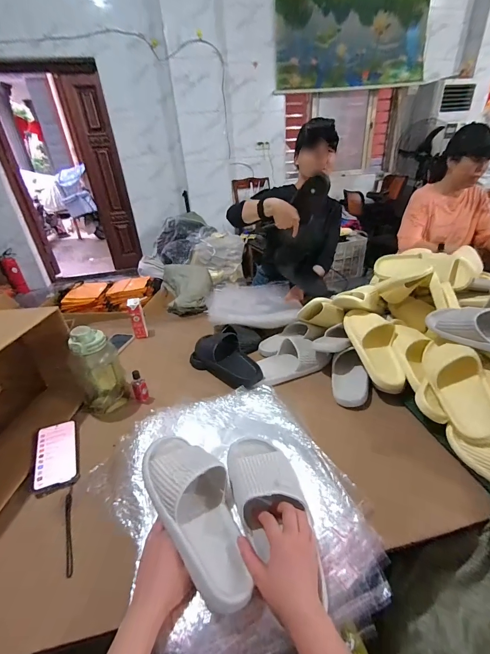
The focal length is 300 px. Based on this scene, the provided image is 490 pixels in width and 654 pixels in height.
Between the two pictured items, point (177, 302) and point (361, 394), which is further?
point (177, 302)

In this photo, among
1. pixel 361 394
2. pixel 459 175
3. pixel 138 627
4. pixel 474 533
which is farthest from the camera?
pixel 459 175

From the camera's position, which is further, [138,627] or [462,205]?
[462,205]

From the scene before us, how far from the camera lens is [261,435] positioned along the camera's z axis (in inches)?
24.96

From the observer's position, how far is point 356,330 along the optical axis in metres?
0.825

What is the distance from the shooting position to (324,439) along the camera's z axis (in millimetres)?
740

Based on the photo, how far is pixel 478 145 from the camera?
1375 mm

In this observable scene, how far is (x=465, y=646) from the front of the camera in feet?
1.512

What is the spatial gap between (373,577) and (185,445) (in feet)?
1.203

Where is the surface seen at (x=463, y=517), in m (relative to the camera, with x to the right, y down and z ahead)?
(0.387, 0.338, 0.517)

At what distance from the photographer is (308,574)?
1.341ft

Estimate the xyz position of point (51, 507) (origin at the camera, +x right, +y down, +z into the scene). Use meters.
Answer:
(-0.361, 0.339, 0.566)

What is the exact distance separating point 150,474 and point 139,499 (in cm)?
8.2

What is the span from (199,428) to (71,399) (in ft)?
1.196

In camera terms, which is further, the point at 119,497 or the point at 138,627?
the point at 119,497

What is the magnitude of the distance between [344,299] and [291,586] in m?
0.678

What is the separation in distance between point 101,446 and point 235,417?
0.303 metres

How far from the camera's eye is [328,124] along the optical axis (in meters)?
1.215

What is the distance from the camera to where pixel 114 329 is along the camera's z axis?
4.175 ft

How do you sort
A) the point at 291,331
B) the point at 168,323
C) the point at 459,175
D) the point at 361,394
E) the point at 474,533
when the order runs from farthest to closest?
1. the point at 459,175
2. the point at 168,323
3. the point at 291,331
4. the point at 361,394
5. the point at 474,533

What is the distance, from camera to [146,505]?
53.6cm

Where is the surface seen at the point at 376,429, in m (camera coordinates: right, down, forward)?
(0.317, 0.248, 0.711)

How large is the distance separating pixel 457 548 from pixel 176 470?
0.518m
